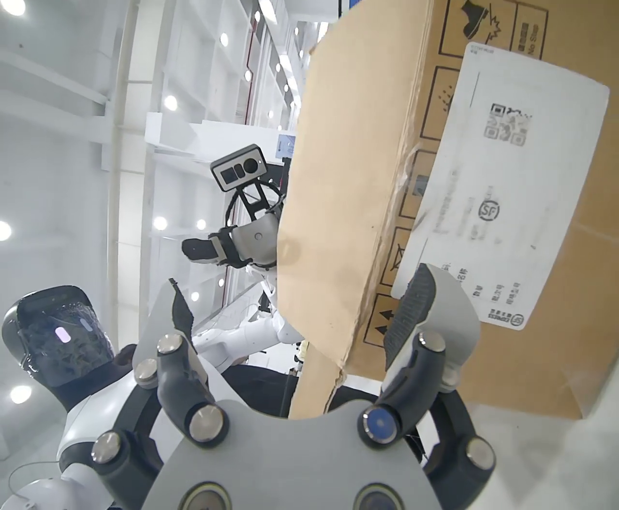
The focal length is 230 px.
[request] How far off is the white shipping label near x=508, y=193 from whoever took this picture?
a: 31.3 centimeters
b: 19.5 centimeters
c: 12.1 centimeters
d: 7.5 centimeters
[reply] c: 12.1 centimeters
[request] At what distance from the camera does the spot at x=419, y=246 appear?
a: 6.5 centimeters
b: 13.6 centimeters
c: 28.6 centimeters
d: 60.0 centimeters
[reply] b: 13.6 centimeters
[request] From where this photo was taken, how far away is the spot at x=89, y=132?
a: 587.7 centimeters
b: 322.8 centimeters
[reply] b: 322.8 centimeters
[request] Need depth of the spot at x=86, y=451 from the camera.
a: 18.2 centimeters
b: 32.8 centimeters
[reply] b: 32.8 centimeters
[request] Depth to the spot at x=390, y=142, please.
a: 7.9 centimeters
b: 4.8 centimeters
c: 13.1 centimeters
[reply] c: 13.1 centimeters
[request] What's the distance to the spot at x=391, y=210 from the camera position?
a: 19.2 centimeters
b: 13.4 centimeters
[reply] b: 13.4 centimeters
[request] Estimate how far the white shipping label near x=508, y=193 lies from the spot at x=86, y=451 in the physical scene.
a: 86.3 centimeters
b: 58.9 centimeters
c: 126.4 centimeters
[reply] b: 58.9 centimeters
